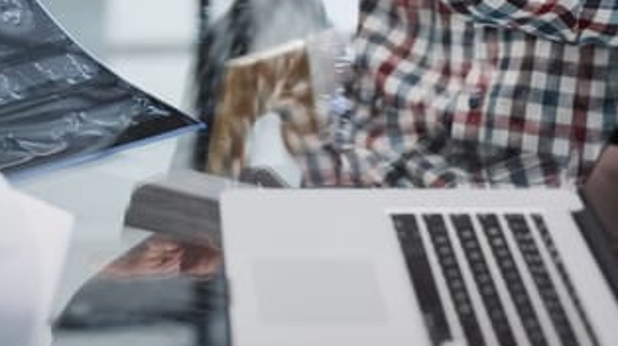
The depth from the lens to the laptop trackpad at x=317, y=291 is 1.43 metres.
